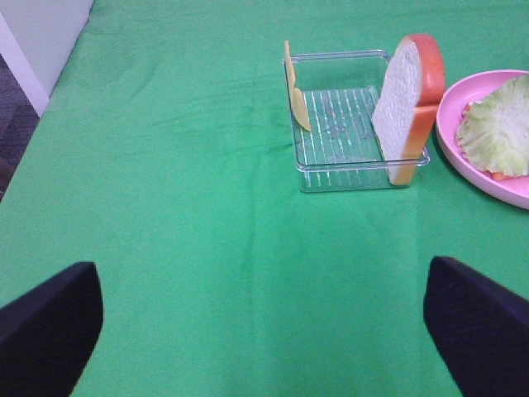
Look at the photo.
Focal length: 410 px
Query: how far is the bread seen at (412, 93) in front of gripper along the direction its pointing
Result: 0.274 metres or so.
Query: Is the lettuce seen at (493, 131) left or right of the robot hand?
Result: From what I can see, right.
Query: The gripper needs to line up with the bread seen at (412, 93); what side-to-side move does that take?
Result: My estimate is 0.140 metres to the right.
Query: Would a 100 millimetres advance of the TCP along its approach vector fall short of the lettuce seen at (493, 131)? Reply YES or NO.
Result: YES.
